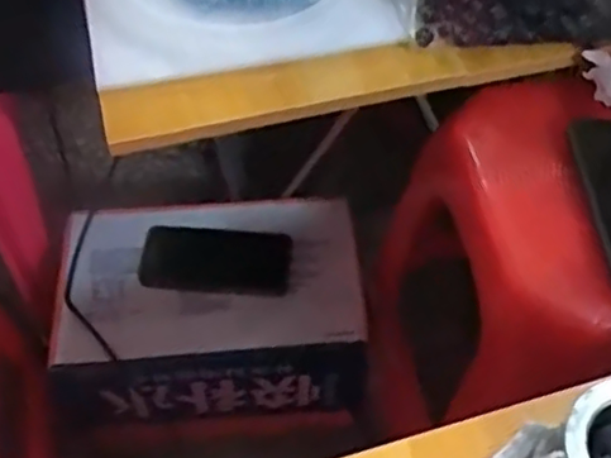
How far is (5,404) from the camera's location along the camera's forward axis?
0.94 meters

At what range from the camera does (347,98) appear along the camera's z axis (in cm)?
63.4

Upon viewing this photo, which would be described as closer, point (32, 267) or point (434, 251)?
point (434, 251)

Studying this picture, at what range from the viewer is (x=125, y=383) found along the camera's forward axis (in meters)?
0.85

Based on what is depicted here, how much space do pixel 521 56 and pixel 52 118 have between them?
78.5 centimetres

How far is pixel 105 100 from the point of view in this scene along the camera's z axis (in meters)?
0.62

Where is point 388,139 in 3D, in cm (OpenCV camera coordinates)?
(11.6, -12.4, 108.3)

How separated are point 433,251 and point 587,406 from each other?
468 millimetres

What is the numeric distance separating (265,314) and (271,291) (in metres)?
0.04

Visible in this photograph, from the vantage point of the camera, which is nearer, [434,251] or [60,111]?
[434,251]

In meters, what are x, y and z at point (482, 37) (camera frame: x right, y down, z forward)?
(0.150, -0.162, 0.649)

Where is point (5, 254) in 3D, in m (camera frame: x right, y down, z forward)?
(-0.381, 0.032, 1.018)

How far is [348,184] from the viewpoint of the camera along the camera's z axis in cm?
112.7

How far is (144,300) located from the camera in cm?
85.8

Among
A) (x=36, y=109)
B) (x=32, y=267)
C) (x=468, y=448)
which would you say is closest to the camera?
(x=468, y=448)

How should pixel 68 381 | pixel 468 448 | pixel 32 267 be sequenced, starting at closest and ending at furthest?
pixel 468 448, pixel 68 381, pixel 32 267

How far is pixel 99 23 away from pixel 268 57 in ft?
0.50

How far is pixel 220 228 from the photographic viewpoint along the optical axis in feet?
3.01

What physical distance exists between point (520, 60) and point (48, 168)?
0.75 m

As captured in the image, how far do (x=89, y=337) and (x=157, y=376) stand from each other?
0.270 feet

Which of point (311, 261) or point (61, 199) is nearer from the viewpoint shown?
point (311, 261)

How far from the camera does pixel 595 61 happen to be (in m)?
0.65

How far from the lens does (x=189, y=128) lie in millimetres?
614
